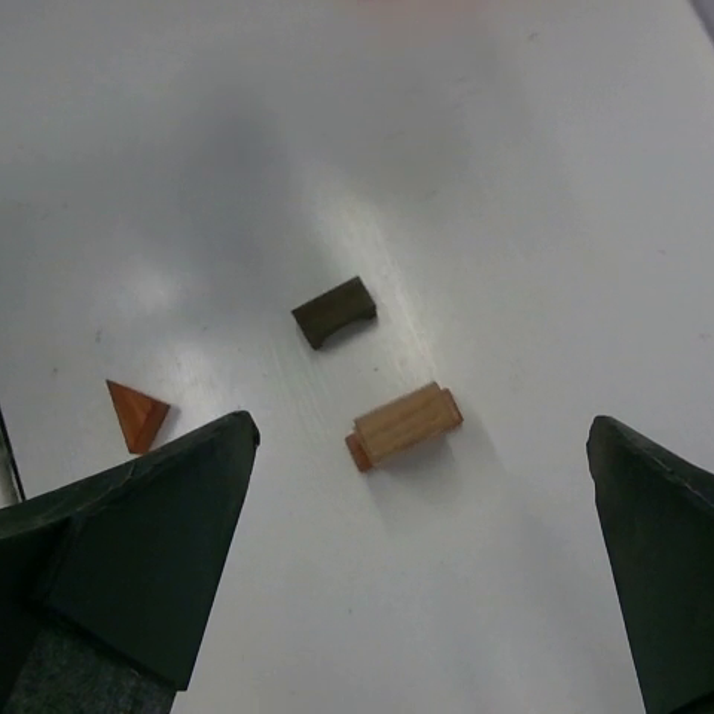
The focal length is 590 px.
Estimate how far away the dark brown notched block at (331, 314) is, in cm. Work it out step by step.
True size ≈ 5.9 cm
Endpoints: (302, 331), (368, 294)
Size in the image = √((368 − 302)² + (331 − 294)²) = 76 px
Distance = focal length × true size / size in the image = 590 × 5.9 / 76 = 45.8 cm
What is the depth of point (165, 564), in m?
0.103
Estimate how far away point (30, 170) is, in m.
0.473
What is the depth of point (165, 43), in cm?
50.2
